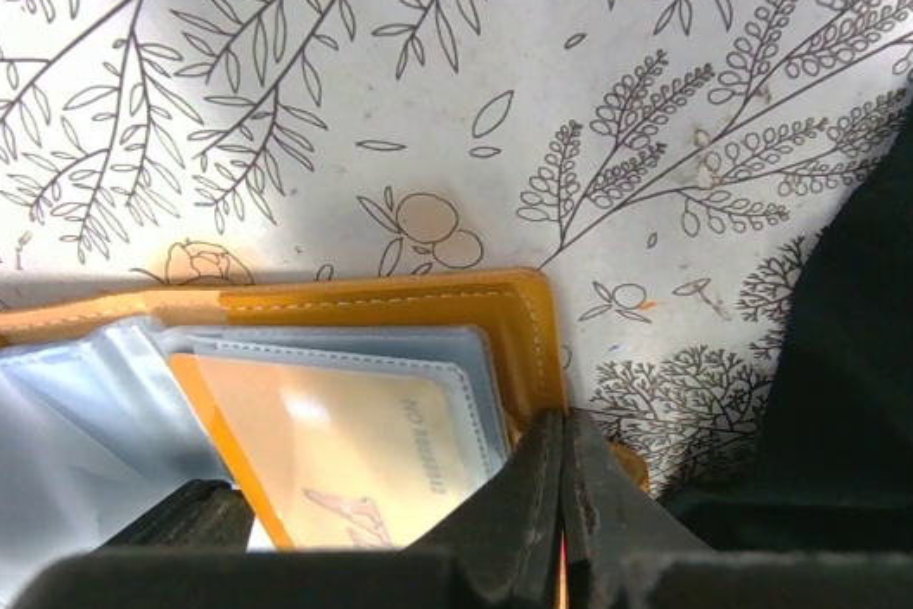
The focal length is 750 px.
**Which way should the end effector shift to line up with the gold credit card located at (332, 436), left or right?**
Left.

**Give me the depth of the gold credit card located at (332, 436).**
13.8 centimetres.

